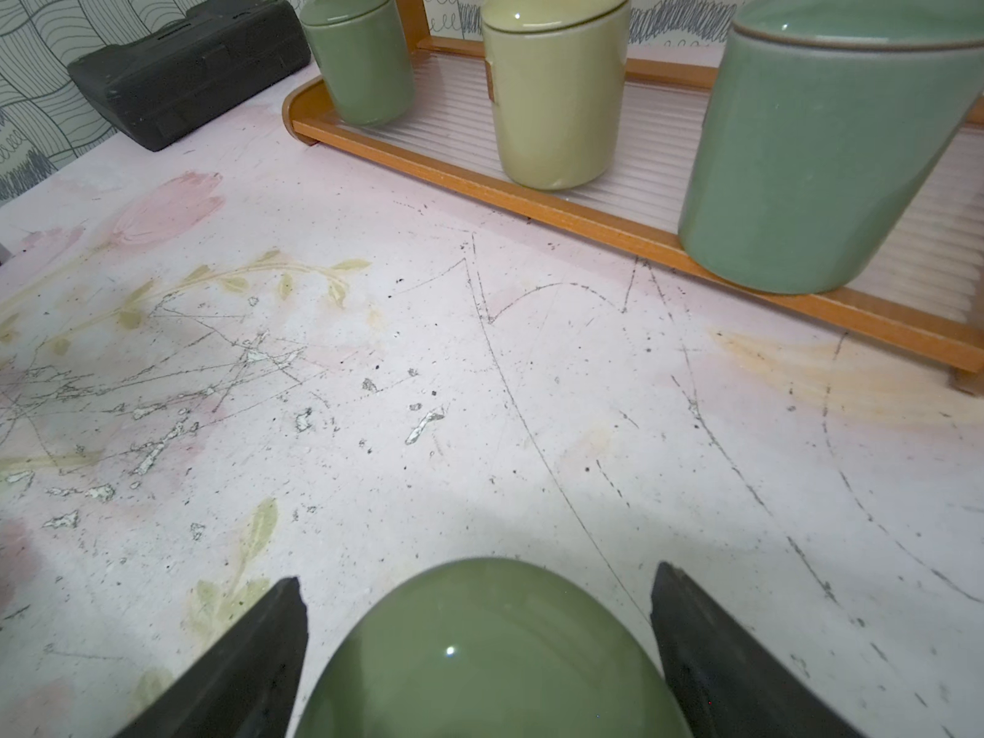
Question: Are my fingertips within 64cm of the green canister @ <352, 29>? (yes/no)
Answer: Yes.

